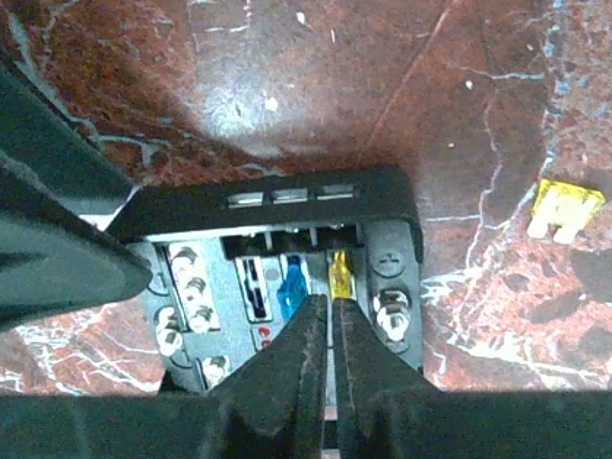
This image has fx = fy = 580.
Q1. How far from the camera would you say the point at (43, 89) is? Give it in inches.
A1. That's 6.5 in.

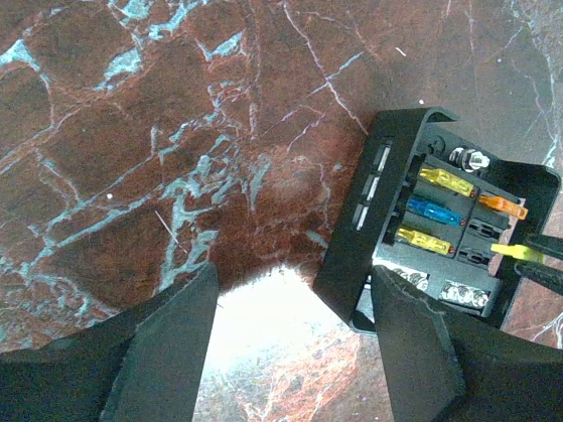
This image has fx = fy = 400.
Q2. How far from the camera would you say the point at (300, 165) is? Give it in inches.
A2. That's 6.2 in.

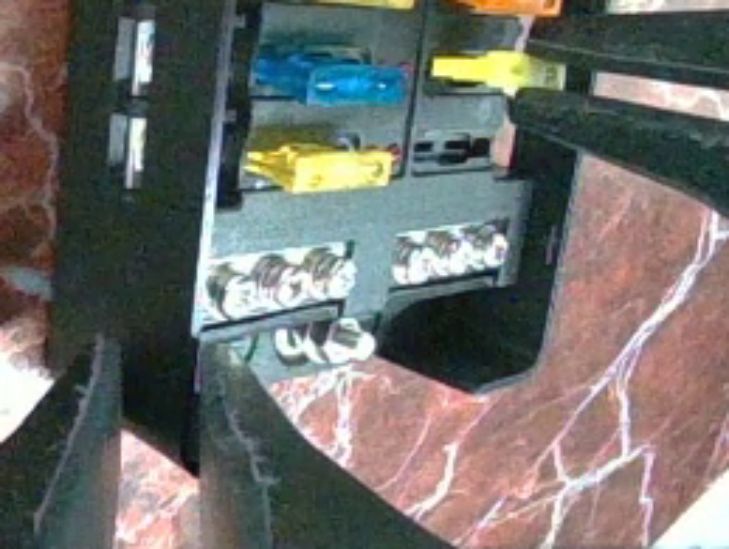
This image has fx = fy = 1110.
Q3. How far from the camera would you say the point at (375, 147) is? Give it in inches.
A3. That's 6.5 in.

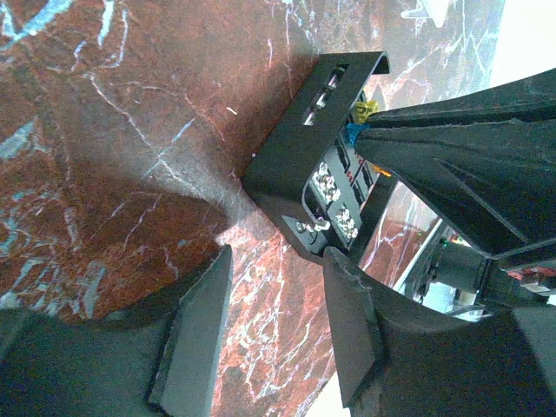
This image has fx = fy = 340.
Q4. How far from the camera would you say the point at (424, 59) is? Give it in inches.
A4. That's 11.4 in.

